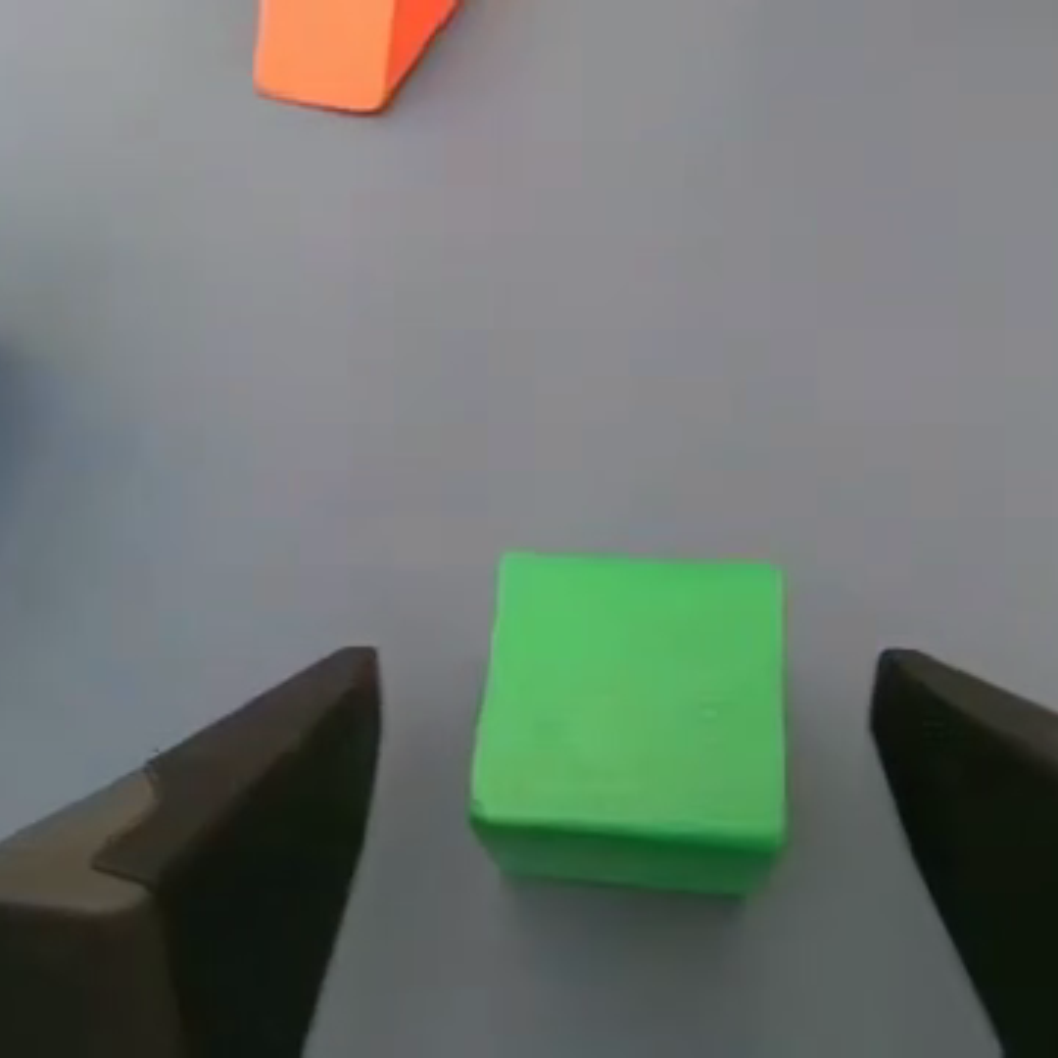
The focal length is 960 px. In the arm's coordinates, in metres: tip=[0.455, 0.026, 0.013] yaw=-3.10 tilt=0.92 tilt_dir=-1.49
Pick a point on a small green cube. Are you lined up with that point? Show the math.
Small green cube: pixel (630, 715)
Spot straight below the gripper: (630, 704)
Offset right in the picture: about 0.000 m
Offset up in the picture: about -0.006 m
Picture right, in the arm's axes = (cos(yaw), sin(yaw)) = (cos(-3.10), sin(-3.10)) = (-0.999, -0.042)
Picture up, in the arm's axes = (-sin(yaw), cos(yaw)) = (0.042, -0.999)
Move = offset right * picture right + offset up * picture up = 0.000 * (-0.999, -0.042) + (-0.006) * (0.042, -0.999) = (0.000, 0.006) m
New position = tip + move = (0.455, 0.026) + (0.000, 0.006) = (0.455, 0.032) m
Distance to move = sqrt(0.000^2 + 0.006^2) = 0.006 m
Lined up (within 0.02 m)? 0.006 < 0.02, so yes
